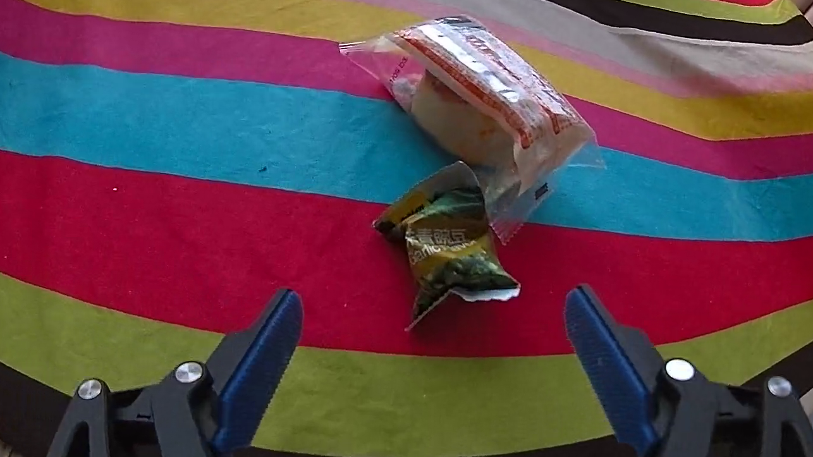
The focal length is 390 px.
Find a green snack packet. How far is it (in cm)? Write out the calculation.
Position in the image: (442, 223)
Edge pixels: (422, 181), (459, 295)
Size in the image = sqrt((459 - 422)^2 + (295 - 181)^2) = 120 px
True size: about 4.7 cm
Distance from the camera = focal length * true size / size in the image = 390 * 4.7 / 120 = 15.3 cm
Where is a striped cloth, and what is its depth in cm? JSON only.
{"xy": [157, 141], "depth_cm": 15.8}
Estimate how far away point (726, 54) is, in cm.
32.2
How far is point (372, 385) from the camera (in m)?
0.136
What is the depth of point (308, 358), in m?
0.134
